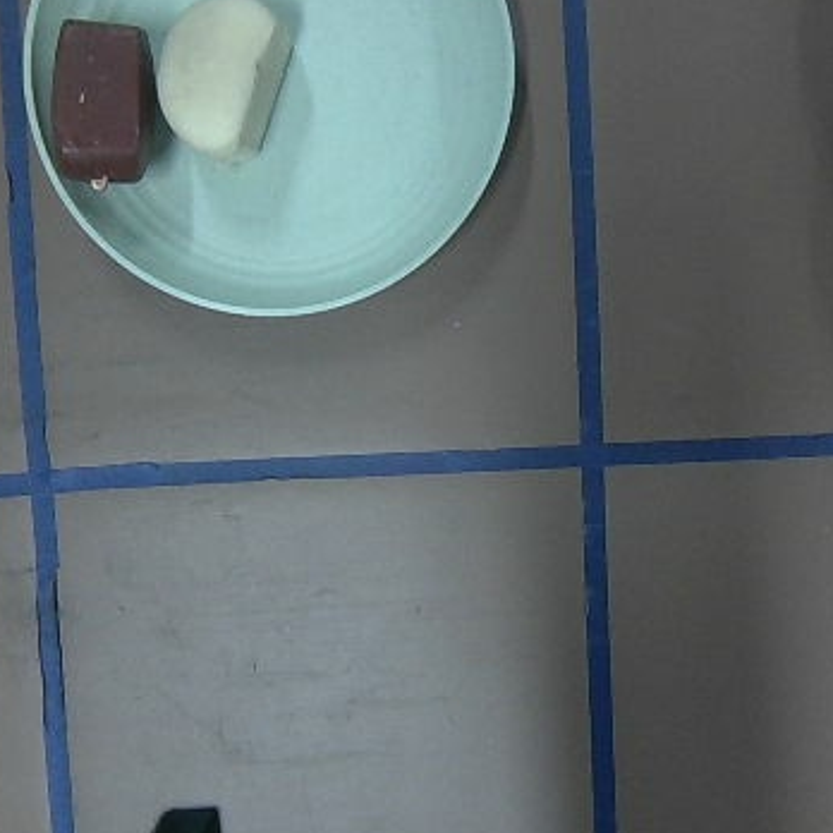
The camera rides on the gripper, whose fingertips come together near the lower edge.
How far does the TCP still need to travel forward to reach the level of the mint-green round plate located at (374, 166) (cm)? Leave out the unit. 32.7
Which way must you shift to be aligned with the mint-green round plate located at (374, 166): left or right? left
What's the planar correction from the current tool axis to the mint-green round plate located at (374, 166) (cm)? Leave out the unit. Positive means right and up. [-5.3, 13.7]
